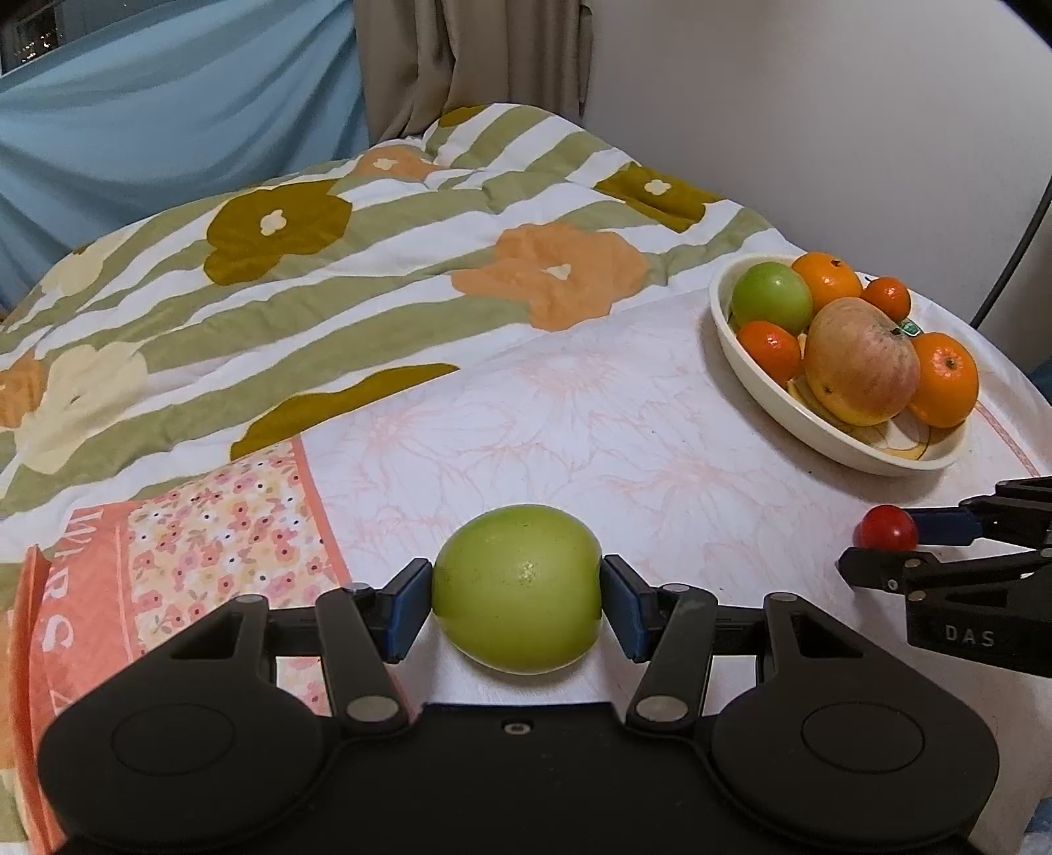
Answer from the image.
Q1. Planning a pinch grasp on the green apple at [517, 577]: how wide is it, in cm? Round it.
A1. 5 cm

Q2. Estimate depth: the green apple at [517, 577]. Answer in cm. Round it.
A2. 13 cm

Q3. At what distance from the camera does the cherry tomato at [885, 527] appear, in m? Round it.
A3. 0.18 m

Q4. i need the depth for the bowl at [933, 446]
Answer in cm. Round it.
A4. 23 cm

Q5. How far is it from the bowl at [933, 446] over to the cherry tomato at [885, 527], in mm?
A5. 108 mm

